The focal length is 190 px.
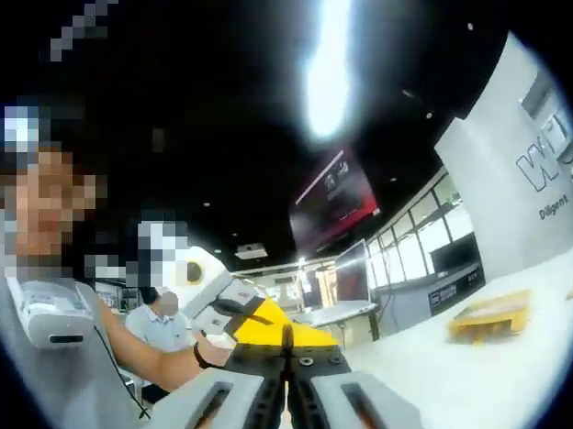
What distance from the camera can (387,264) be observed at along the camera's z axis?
472.7 centimetres

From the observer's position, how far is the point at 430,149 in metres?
2.49

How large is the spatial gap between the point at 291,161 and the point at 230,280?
8.006 feet

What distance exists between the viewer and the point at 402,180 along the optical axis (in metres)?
3.18

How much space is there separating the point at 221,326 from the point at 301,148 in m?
2.40

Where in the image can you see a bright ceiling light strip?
[326, 61]

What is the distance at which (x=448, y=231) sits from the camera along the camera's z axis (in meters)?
2.78

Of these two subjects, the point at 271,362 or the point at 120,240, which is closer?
the point at 271,362

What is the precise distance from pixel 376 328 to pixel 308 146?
2146 mm

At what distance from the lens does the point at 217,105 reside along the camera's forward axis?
5.508 ft

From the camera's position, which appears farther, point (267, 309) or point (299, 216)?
point (299, 216)

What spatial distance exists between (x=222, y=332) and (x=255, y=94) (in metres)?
2.02

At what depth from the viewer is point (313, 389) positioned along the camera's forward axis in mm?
47

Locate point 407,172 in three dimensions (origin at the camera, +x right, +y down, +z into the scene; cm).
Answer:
(217.9, -80.5, 300.4)

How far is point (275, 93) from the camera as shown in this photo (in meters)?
1.68

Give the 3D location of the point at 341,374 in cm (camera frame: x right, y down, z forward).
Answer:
(2.1, 6.0, 5.3)

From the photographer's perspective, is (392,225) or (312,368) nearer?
(312,368)

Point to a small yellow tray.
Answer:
(489,315)

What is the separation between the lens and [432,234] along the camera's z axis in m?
3.26

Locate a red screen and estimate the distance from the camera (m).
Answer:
[334, 199], 0.816 m
